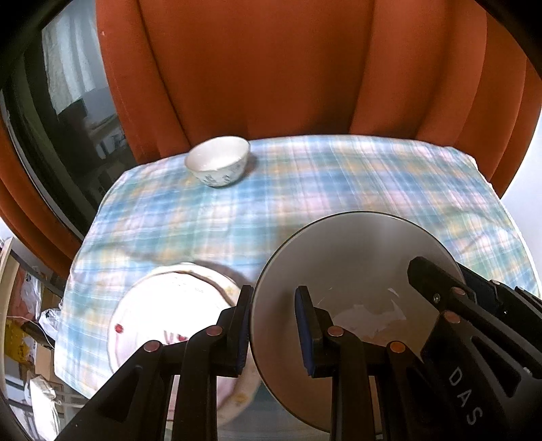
Along the camera's viewing axis, the point at (173,369) is 6.1 cm out.
The point at (228,302) and the point at (243,116) sit about 42.6 cm from each other.
The range from the camera to the point at (315,206) is 35.0 cm.
The nearer to the camera, of the point at (422,259) and the point at (228,302), is the point at (422,259).
Of the point at (297,194) and the point at (243,116), the one sitting further away is the point at (243,116).
The Euclidean distance from the point at (173,369) to the point at (422,259) measures 13.9 cm.
Looking through the camera, the point at (187,289) is about 22.5 cm away.
